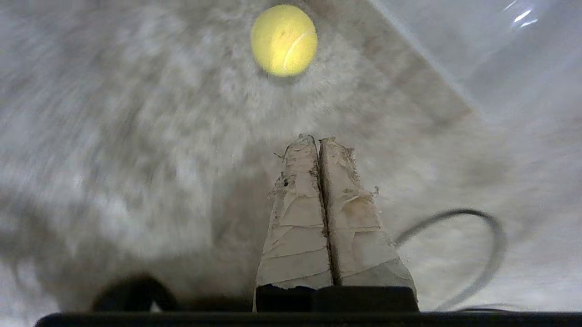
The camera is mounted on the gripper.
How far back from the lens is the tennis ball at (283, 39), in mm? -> 266 millimetres
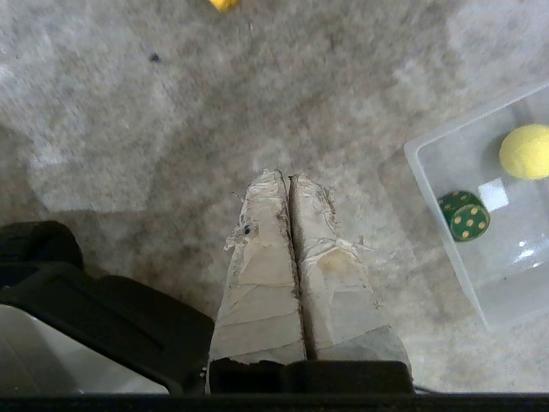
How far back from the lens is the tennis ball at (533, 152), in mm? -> 435 millimetres
